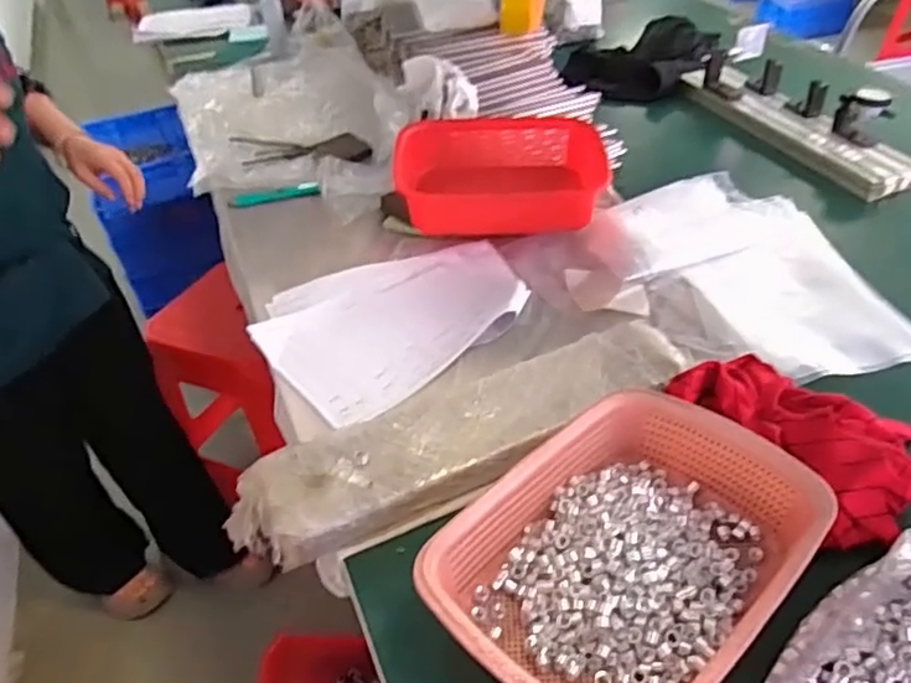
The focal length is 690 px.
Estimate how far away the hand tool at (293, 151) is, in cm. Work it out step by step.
Opposite edges: (236, 144), (369, 145)
Physical span across the line of sight ≈ 22.5 cm
Span in the image = √((369 - 236)² + (145 - 144)²) = 133 px
Depth = focal length · physical span / span in the image = 690 · 22.5 / 133 = 116.7 cm
